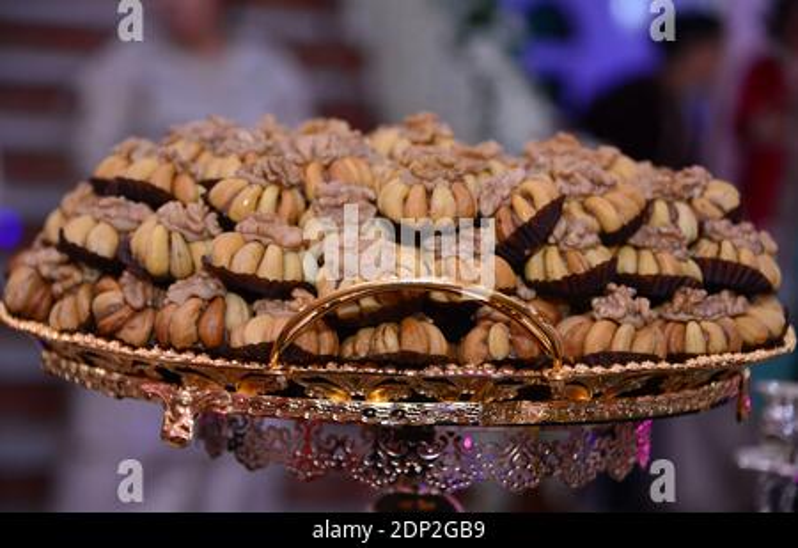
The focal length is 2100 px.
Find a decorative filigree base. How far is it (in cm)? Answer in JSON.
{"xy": [430, 453], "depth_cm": 88.1}
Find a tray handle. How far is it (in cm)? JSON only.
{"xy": [440, 286], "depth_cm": 82.6}
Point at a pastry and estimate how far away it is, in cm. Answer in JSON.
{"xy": [593, 185], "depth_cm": 91.8}
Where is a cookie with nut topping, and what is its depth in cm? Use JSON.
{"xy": [614, 330], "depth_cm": 86.0}
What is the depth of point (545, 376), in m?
0.841
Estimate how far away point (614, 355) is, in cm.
85.4
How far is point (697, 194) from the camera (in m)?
0.954
